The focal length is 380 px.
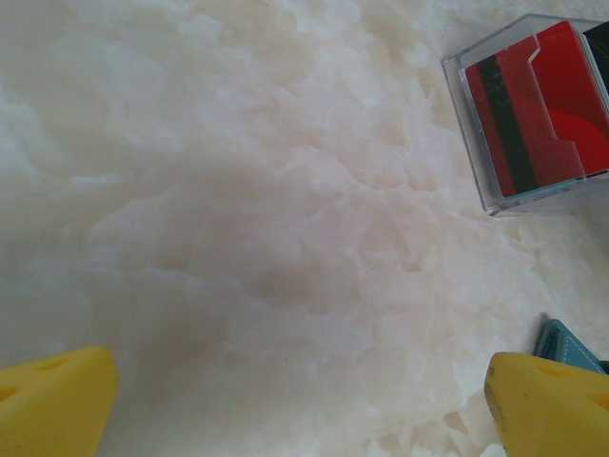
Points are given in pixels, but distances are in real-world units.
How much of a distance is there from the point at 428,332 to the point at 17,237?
6.46 inches

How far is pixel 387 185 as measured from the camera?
0.614 ft

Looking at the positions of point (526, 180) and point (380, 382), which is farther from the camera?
point (526, 180)

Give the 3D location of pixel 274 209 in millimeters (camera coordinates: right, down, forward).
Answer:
(-10, -9, 155)

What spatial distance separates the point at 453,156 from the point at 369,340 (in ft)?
0.403

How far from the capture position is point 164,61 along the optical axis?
15.2cm

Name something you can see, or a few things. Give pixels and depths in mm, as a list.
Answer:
- red card (542, 105): 198 mm

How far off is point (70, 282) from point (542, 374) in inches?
5.08

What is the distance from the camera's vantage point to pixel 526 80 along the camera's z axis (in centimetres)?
20.5

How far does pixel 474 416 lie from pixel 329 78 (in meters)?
0.177

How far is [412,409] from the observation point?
0.516ft

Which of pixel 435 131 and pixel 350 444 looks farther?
pixel 435 131

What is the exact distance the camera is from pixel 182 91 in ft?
0.499

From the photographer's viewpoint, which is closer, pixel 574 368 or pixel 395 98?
pixel 574 368

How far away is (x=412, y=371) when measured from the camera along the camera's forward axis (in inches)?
6.41

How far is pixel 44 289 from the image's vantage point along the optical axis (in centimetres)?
11.3

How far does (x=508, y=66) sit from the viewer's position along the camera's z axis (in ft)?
0.702

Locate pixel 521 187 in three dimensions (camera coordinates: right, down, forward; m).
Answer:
(0.124, -0.025, 0.205)
